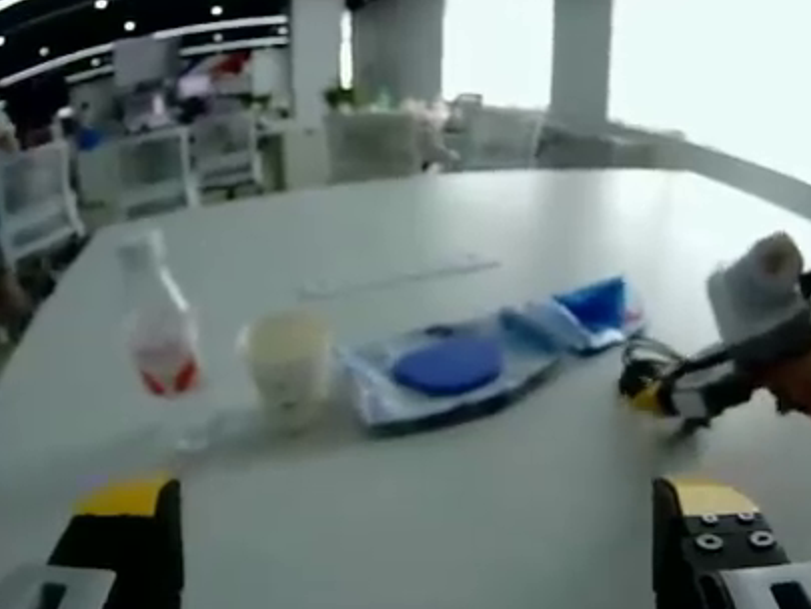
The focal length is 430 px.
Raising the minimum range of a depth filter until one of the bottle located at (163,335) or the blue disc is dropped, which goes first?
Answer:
the bottle
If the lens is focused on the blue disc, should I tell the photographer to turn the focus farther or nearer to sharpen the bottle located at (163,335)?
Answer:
nearer
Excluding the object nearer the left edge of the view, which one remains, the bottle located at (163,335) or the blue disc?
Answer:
the blue disc
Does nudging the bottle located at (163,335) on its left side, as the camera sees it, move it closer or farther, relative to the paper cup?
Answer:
closer
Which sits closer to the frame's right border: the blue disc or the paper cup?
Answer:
the blue disc
